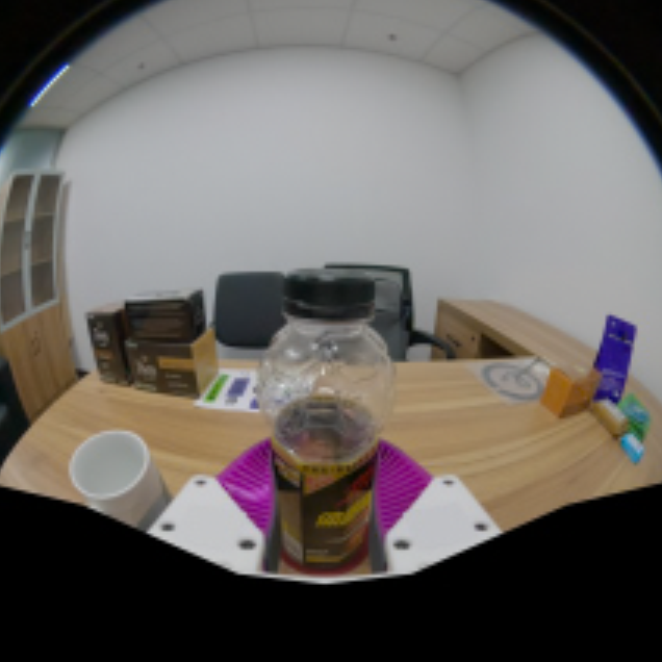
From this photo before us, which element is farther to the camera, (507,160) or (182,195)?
(182,195)

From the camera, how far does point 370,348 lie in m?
0.116

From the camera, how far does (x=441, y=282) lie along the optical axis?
1.694 m

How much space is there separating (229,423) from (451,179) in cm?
186.9

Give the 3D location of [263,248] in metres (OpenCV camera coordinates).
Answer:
(-0.402, -0.499, 1.557)

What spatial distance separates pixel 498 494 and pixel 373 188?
1648 mm

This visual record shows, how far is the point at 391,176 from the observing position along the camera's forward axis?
4.817 ft

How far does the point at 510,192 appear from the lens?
3.829ft

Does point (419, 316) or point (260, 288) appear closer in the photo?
point (260, 288)

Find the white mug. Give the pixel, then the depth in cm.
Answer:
(113, 473), 17.2 cm

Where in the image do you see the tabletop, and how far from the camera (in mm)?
(476, 426), 357 mm

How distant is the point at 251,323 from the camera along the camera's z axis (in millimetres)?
1331

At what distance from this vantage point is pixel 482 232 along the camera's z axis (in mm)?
1547

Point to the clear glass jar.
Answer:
(326, 426)

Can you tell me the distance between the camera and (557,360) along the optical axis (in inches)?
23.01

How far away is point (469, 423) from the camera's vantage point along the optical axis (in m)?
0.365

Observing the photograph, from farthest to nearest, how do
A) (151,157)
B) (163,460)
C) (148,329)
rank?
(151,157)
(148,329)
(163,460)

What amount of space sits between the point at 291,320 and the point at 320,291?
0.019 meters

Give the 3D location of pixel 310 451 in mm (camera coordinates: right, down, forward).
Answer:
(-9, 53, 113)

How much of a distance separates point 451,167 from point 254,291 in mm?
1510
